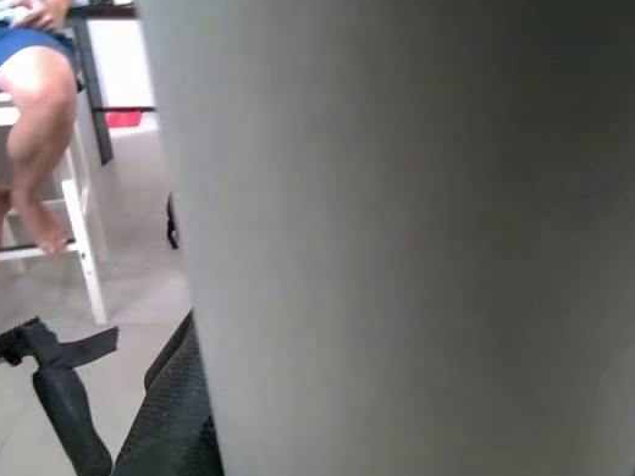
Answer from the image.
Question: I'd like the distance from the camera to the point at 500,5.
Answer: The camera is 3.7 cm from the point at 500,5.

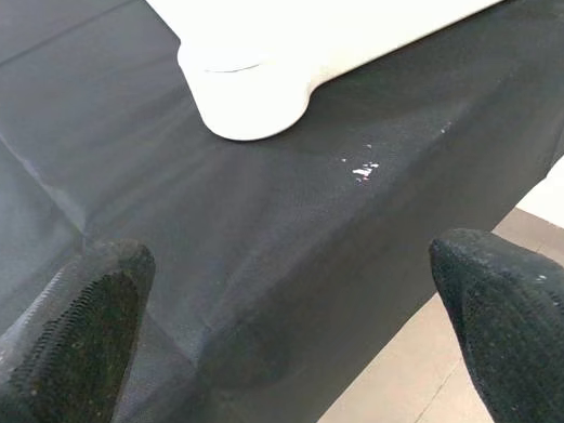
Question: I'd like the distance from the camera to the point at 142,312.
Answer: The camera is 9.4 cm from the point at 142,312.

